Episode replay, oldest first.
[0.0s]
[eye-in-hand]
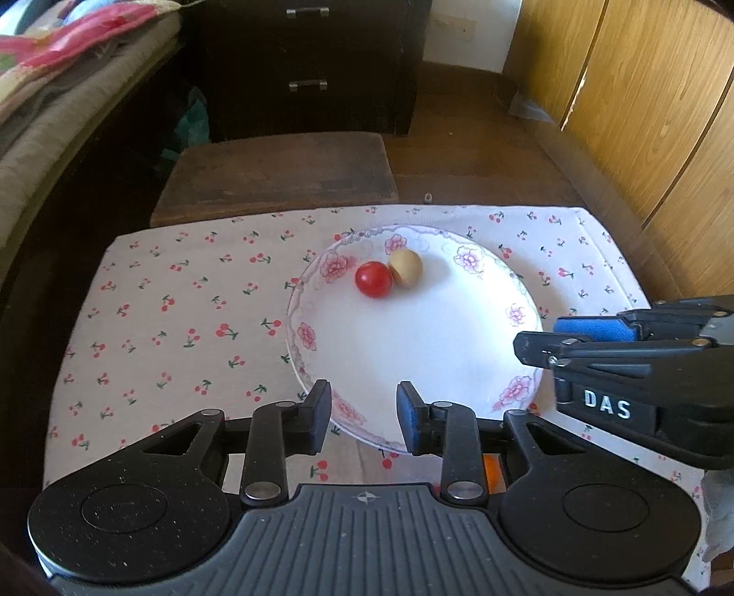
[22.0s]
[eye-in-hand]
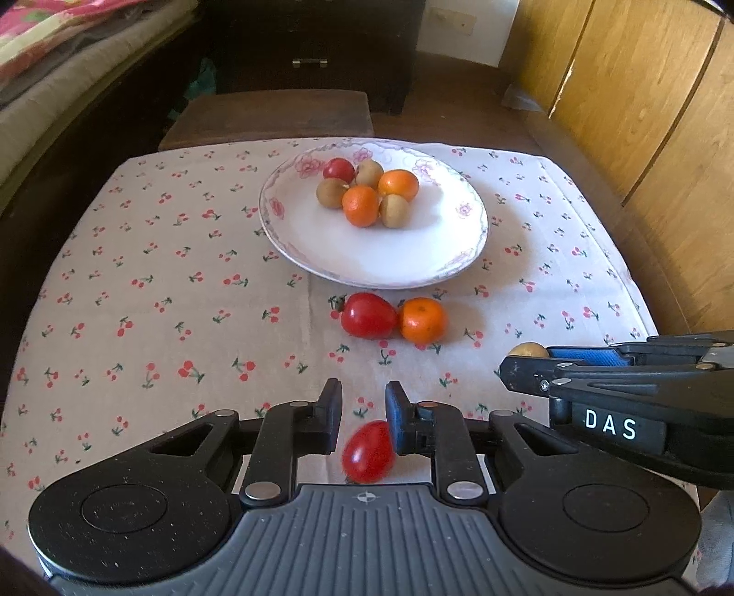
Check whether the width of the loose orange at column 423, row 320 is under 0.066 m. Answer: Yes.
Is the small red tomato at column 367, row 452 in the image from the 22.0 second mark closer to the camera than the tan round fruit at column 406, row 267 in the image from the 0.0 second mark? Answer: Yes.
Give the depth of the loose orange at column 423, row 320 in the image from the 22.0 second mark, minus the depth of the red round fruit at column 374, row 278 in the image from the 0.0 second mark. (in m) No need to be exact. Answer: -0.04 m.
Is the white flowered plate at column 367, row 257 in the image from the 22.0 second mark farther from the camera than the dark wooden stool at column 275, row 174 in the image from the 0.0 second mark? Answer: No.
